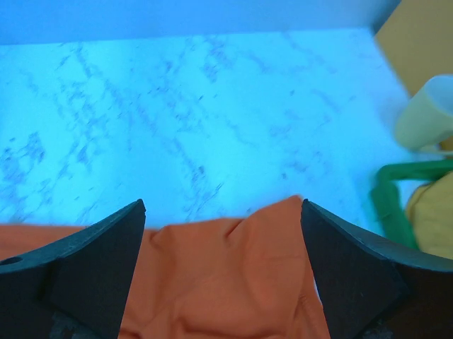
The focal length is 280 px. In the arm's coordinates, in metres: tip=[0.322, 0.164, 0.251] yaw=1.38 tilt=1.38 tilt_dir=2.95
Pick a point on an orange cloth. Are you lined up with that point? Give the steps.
Orange cloth: pixel (221, 278)
Going straight down, the gripper lands at: (219, 271)
Offset right in the image ≈ 0.002 m
Offset up in the image ≈ -0.007 m
Image right, in the arm's axes = (cos(yaw), sin(yaw)) = (cos(1.38), sin(1.38)) = (0.190, 0.982)
Image up, in the arm's axes = (-sin(yaw), cos(yaw)) = (-0.982, 0.190)
Move = offset right * image right + offset up * image up = 0.002 * (0.190, 0.982) + (-0.007) * (-0.982, 0.190) = (0.007, 0.001) m
Target = tip + move = (0.322, 0.164) + (0.007, 0.001) = (0.329, 0.165) m
Length of the move = sqrt(0.007^2 + 0.001^2) = 0.007 m
Lined up (within 0.02 m)? 0.007 < 0.02, so yes
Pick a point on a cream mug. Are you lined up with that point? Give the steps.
Cream mug: pixel (425, 121)
Going straight down, the gripper lands at: (219, 271)
Offset right in the image ≈ 0.299 m
Offset up in the image ≈ 0.201 m
Image right, in the arm's axes = (cos(yaw), sin(yaw)) = (cos(1.38), sin(1.38)) = (0.190, 0.982)
Image up, in the arm's axes = (-sin(yaw), cos(yaw)) = (-0.982, 0.190)
Move = offset right * image right + offset up * image up = 0.299 * (0.190, 0.982) + 0.201 * (-0.982, 0.190) = (-0.141, 0.332) m
Target = tip + move = (0.322, 0.164) + (-0.141, 0.332) = (0.181, 0.496) m
Length of the move = sqrt((-0.141)^2 + 0.332^2) = 0.361 m
Lined up (within 0.02 m)? 0.361 >= 0.02, so no
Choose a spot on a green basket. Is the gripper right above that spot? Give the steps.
Green basket: pixel (397, 226)
Going straight down, the gripper lands at: (219, 271)
Offset right in the image ≈ 0.222 m
Offset up in the image ≈ 0.051 m
Image right, in the arm's axes = (cos(yaw), sin(yaw)) = (cos(1.38), sin(1.38)) = (0.190, 0.982)
Image up, in the arm's axes = (-sin(yaw), cos(yaw)) = (-0.982, 0.190)
Move = offset right * image right + offset up * image up = 0.222 * (0.190, 0.982) + 0.051 * (-0.982, 0.190) = (-0.008, 0.228) m
Target = tip + move = (0.322, 0.164) + (-0.008, 0.228) = (0.314, 0.392) m
Length of the move = sqrt((-0.008)^2 + 0.228^2) = 0.228 m
Lined up (within 0.02 m)? 0.228 >= 0.02, so no
